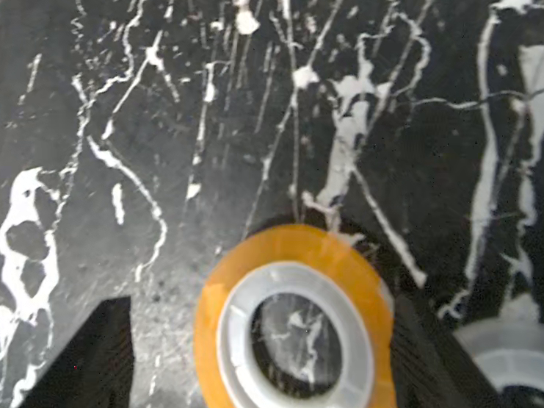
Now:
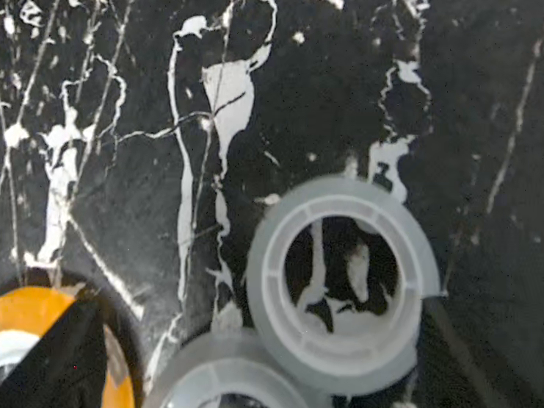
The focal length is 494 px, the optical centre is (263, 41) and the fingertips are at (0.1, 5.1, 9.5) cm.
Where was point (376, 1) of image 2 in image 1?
out of view
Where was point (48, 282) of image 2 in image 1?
[324, 225]
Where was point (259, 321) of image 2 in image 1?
out of view
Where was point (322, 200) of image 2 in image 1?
out of view
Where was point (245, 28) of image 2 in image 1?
out of view
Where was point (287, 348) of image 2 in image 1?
out of view
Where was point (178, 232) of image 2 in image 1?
[473, 209]
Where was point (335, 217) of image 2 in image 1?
out of view
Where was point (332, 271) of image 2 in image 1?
out of view
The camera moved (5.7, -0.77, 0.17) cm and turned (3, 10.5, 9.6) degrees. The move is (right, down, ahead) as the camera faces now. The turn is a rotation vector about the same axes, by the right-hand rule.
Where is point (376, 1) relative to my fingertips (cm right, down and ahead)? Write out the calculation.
Match in image 1: out of view, so can't triangulate
Depth ≈ 12.7 cm
Right of the camera = (x - centre x) * depth / focal length = (376 - 263) * 12.7 / 494 = 2.9 cm
Down from the camera = (y - centre y) * depth / focal length = (1 - 41) * 12.7 / 494 = -1.0 cm
Offset = (right, down, depth) - fingertips = (2.9, -1.0, 12.7) - (0.1, 5.1, 9.5) = (2.8, -6.1, 3.2) cm
Between the fingers? no
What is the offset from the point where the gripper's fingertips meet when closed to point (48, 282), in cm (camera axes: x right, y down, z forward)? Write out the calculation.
Match in image 1: (324, 225)
Lens distortion: small
With the camera's turn undone = (324, 225) rotated by (-3, -10.5, -9.6) degrees = (266, 247)
Disparity in x = 266 - 48 = 218 px
Pixels from centre = 266 - 263 = 3 px
Depth = (focal length * move right - pixels from centre * move ahead) / disparity = (494 * 5.7 - 3 * 0.17) / 218 = (2815.8 - 0.51) / 218 = 2815.29 / 218 = 12.9 cm
Right of the camera ≈ -5.6 cm
Down from the camera ≈ 5.9 cm
Offset = (right, down, depth) - fingertips = (-5.6, 5.9, 12.9) - (0.1, 5.1, 9.5) = (-5.7, 0.8, 3.4) cm
Between the fingers? no
